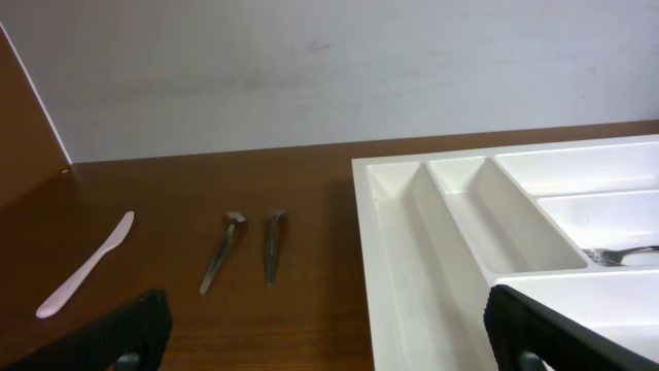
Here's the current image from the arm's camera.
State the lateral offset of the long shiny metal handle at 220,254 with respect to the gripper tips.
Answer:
125 mm to the left.
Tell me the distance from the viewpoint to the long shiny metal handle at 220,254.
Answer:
379 mm.
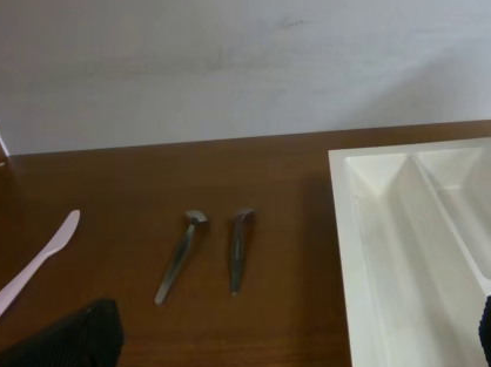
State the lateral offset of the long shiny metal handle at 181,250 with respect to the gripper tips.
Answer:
123 mm to the left.
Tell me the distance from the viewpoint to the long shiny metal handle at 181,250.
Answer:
383 mm.
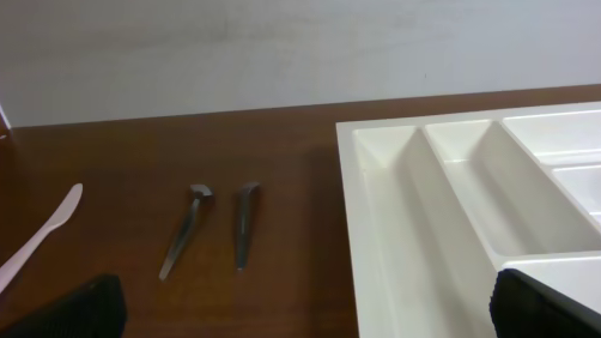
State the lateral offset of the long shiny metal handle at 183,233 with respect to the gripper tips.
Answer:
122 mm to the left.
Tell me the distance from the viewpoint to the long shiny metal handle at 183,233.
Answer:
373 mm.
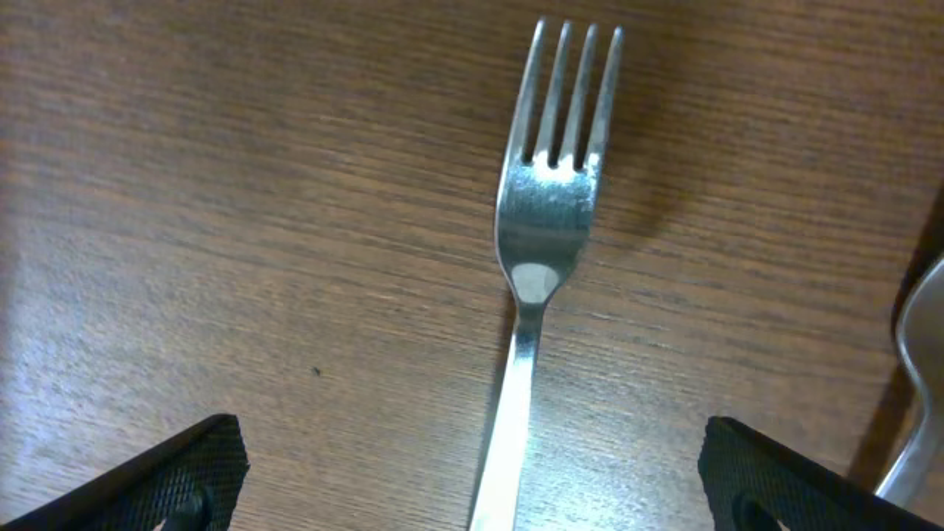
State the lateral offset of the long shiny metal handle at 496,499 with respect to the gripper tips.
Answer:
9 mm to the right.
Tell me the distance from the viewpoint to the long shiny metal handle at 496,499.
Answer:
150 mm.
